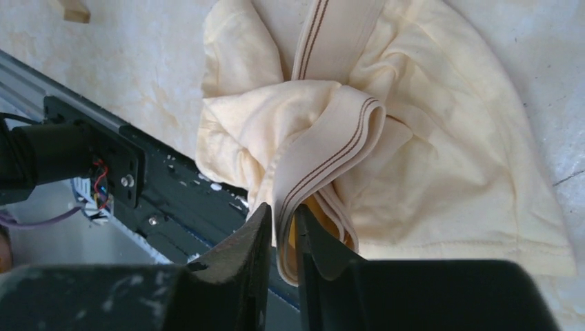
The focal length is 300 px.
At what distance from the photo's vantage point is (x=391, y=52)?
15.7 centimetres

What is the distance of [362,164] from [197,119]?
0.160 meters

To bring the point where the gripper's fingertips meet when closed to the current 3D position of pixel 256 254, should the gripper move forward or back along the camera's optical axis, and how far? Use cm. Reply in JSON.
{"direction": "back", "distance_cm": 5.8}

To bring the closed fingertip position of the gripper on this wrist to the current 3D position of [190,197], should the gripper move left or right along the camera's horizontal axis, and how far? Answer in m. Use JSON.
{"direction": "left", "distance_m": 0.093}

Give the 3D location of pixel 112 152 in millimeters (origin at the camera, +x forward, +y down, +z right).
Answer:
(321, -16, -195)

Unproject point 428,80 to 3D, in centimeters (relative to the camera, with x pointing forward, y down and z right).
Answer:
(15.5, -4.6, 7.1)

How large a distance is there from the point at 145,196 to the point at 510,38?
327 millimetres

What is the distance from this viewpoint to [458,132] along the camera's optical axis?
156mm

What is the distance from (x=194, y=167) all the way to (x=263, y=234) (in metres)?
0.179

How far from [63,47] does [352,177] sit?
1.256 ft

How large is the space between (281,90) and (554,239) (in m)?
0.155

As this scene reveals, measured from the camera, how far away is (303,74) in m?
0.167

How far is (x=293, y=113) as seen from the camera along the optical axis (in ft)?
0.516

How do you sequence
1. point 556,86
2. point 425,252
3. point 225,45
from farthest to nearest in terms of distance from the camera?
point 225,45, point 425,252, point 556,86

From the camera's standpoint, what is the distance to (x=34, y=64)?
0.396 m

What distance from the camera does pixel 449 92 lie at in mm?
152

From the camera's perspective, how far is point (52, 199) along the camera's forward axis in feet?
1.481

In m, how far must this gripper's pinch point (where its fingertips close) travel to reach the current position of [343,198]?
0.038

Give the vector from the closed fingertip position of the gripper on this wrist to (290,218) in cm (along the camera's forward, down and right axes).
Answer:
(-1.4, 0.2, 0.3)

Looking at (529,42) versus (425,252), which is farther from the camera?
(425,252)

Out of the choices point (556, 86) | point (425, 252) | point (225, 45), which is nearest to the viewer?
point (556, 86)

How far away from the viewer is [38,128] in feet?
0.989

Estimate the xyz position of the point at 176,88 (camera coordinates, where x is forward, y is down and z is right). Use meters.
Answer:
(0.264, -0.070, -0.104)

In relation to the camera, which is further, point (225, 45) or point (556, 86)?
point (225, 45)

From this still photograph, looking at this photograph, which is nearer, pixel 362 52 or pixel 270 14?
pixel 362 52

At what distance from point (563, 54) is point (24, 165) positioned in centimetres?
40.8

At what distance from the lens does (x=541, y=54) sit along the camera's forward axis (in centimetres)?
13.6
